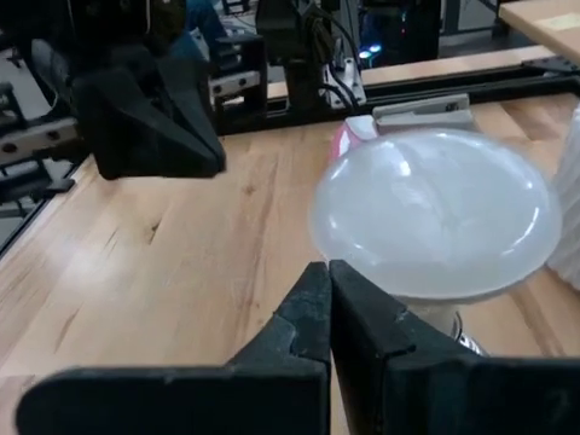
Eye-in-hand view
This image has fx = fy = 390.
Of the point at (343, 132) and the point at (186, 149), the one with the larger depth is the point at (343, 132).
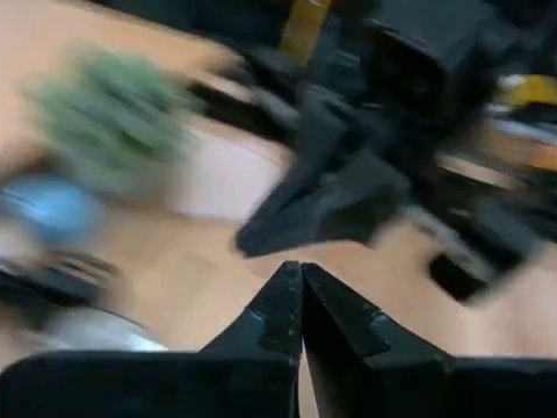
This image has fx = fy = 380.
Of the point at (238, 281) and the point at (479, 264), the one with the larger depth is the point at (238, 281).
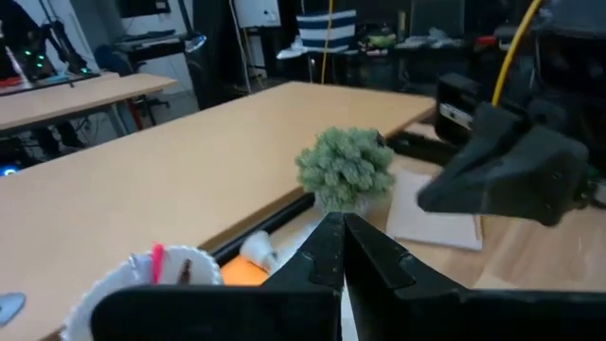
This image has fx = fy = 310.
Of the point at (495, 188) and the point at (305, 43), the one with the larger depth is the point at (305, 43).
